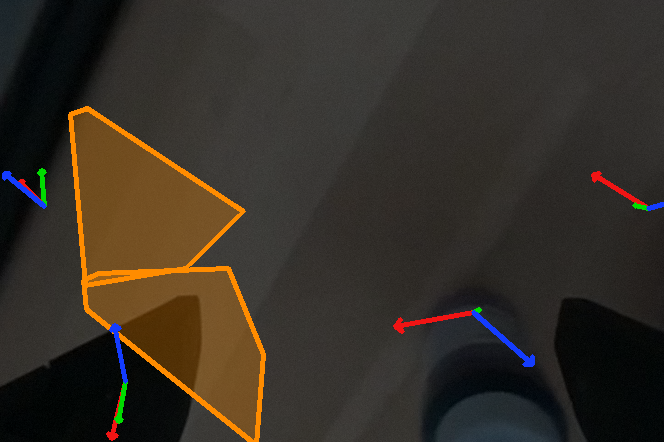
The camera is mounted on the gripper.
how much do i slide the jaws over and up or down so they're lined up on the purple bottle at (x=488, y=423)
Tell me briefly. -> Just 2.7 centimeters right and 2.8 centimeters down.
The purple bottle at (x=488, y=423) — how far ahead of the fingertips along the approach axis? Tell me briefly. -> 0.8 centimeters in the pointing direction.
